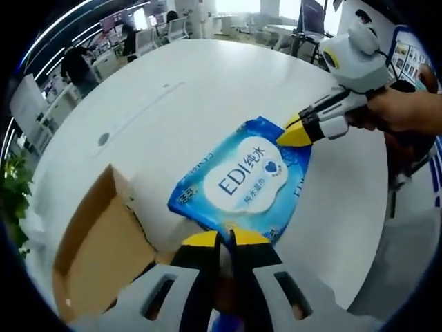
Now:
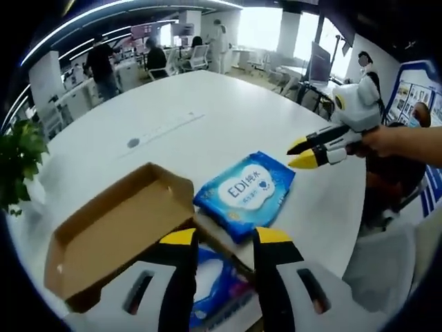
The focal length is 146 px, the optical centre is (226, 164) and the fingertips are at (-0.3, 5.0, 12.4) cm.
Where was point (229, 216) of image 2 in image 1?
[225, 227]
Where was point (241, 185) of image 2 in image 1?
[238, 172]
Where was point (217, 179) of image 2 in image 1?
[201, 167]
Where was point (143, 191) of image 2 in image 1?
[112, 203]
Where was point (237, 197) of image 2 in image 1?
[234, 194]
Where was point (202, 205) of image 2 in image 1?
[182, 212]
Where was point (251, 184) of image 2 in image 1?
[253, 169]
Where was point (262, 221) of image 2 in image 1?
[277, 227]
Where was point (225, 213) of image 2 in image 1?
[218, 223]
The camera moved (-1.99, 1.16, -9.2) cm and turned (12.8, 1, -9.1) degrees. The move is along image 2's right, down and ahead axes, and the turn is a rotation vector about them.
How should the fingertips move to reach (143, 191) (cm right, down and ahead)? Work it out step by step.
Same point in image 1: (112, 203)
Lens distortion: too large to triangulate
Estimated depth ≈ 24.0 cm
Right of the camera ≈ -15.4 cm
Down from the camera ≈ 4.9 cm
From the fingertips = (right, down, depth) - fingertips = (-15.4, 4.9, 24.0) - (-0.3, 5.0, 12.4) = (-15.1, -0.1, 11.6) cm
Between the fingers? no
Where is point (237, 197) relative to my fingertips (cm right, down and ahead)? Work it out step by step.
Same point in image 1: (234, 194)
Lens distortion: small
Corrected for the turn = (234, 194) rotated by (-12.8, -1, 9.1) degrees = (224, 231)
Shift in y = 231 - 197 = 34 px
Pixels from centre = 231 - 164 = 67 px
Depth = (focal length × move down - pixels from centre × move ahead) / shift = (146 × 1.16 - 67 × (-9.2)) / 34 = (169.36 - (-616.4)) / 34 = 785.76 / 34 = 23.1 cm
Right of the camera = (x - centre x) × depth / focal length = (237 - 226) × 23.1 / 146 = 1.7 cm
Down from the camera = (y - centre y) × depth / focal length = (197 - 164) × 23.1 / 146 = 5.2 cm
From the fingertips = (right, down, depth) - fingertips = (1.7, 5.2, 23.1) - (-0.3, 5.0, 12.4) = (2.0, 0.2, 10.7) cm
Between the fingers? no
